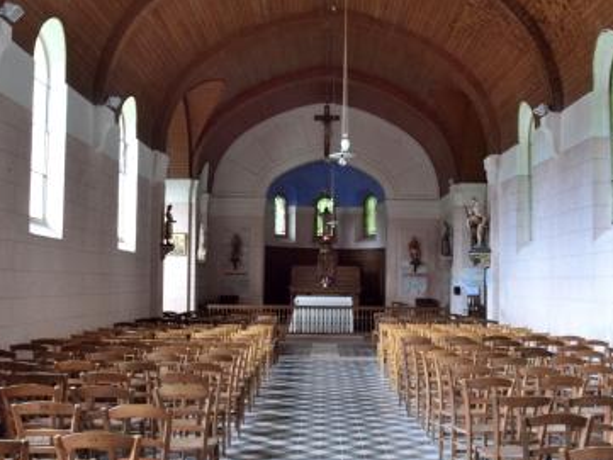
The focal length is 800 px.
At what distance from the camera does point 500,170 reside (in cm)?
1911

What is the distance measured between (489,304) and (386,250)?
9775mm

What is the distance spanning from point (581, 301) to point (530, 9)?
5259 mm

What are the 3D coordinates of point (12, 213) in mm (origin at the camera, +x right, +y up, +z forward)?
(-3856, 225, 10806)

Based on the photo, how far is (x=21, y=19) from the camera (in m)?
10.9

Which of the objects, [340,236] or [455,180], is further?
[340,236]

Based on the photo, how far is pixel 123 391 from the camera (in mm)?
5358

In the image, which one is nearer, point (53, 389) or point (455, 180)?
point (53, 389)

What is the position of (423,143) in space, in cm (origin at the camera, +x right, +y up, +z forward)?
(410, 303, 2783)

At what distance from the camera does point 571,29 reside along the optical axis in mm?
13302

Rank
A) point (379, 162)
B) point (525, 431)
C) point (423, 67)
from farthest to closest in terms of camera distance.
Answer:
1. point (379, 162)
2. point (423, 67)
3. point (525, 431)

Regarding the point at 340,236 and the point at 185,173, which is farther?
the point at 340,236

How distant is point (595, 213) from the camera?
504 inches

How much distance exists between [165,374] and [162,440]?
4.60ft

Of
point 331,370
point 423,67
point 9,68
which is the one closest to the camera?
point 9,68

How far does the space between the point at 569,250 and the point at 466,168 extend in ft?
35.3

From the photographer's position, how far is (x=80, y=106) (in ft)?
44.6

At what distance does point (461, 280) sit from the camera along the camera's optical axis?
24186 mm

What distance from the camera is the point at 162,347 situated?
29.4 ft

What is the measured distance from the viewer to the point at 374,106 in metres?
26.9

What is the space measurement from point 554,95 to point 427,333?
5311mm

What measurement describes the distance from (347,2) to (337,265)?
14.1 metres

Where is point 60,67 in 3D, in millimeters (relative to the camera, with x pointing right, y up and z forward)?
(-3817, 2537, 12701)
